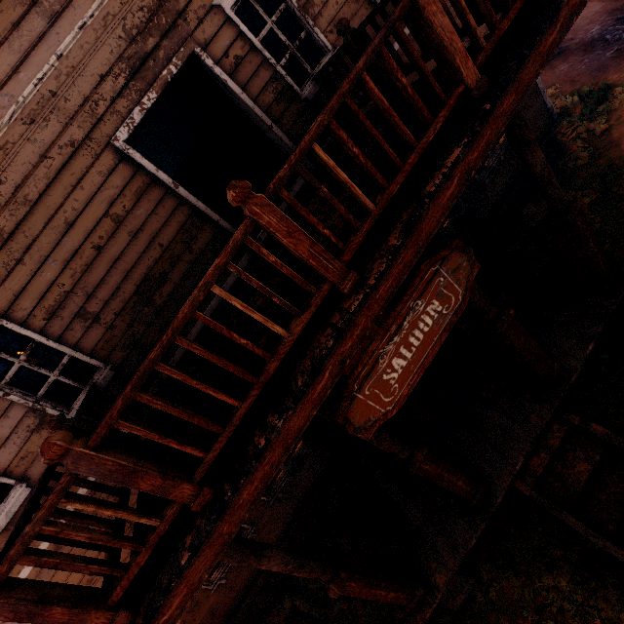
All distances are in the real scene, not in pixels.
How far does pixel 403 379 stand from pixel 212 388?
155 centimetres

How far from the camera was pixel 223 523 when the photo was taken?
222 centimetres

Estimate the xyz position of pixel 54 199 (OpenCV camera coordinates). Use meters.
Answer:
(-3.30, -1.44, 3.99)

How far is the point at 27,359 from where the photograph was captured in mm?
11164

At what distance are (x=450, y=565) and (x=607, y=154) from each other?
8.88 metres

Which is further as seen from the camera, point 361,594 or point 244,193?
point 361,594

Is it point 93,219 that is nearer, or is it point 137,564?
point 137,564

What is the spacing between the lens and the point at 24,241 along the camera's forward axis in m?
3.96

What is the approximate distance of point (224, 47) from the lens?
440cm

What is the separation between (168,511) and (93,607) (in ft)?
2.43

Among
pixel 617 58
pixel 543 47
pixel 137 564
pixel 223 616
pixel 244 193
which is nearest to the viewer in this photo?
pixel 244 193

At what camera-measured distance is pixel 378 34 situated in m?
2.10

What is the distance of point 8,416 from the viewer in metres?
4.28

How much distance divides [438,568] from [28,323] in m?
6.51

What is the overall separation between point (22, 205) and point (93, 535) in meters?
3.99

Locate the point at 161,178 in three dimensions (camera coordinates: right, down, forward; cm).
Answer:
(-209, -184, 432)

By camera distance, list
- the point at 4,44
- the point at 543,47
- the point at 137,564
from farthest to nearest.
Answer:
the point at 4,44 → the point at 543,47 → the point at 137,564

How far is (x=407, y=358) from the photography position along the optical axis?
8.58ft

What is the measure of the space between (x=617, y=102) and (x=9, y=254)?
12481 millimetres

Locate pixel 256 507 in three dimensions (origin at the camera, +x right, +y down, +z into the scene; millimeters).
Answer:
(-1103, 3914, 6246)

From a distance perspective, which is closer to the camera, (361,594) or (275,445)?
(275,445)

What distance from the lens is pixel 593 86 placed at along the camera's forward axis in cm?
827

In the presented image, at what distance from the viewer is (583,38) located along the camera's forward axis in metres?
9.83
